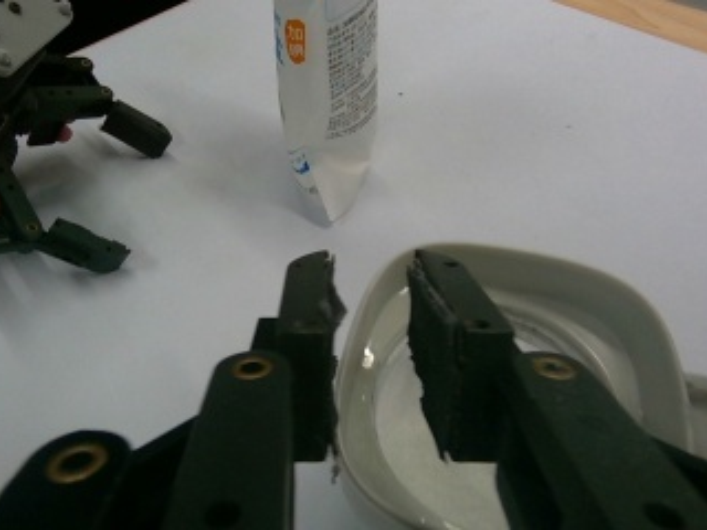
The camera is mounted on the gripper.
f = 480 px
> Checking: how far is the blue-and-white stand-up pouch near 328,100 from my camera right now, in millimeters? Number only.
215
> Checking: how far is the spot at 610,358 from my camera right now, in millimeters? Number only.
127
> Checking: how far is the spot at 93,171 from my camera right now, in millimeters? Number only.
315
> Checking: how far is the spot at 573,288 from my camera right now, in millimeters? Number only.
131
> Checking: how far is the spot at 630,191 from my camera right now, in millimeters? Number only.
279
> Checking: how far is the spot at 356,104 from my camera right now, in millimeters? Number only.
230
